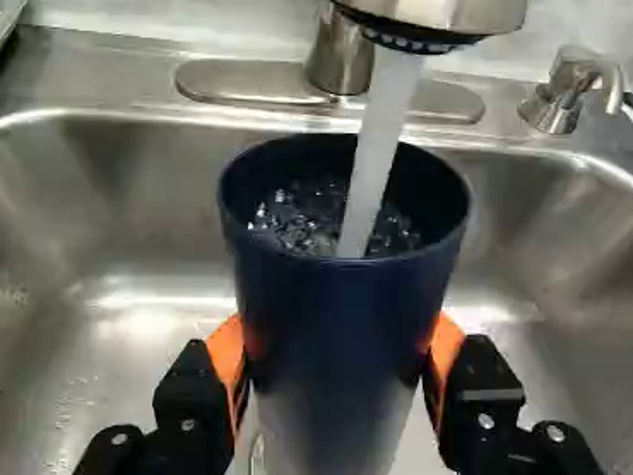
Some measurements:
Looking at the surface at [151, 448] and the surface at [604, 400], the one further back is the surface at [604, 400].
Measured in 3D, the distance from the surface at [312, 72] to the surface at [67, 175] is 8.4 in.
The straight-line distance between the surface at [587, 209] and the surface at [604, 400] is 6.9 in.
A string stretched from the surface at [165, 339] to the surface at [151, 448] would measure 12.3 in.
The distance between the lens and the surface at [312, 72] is 12.9 in.
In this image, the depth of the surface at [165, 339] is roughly 16.4 in.
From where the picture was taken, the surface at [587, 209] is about 13.9 in away.
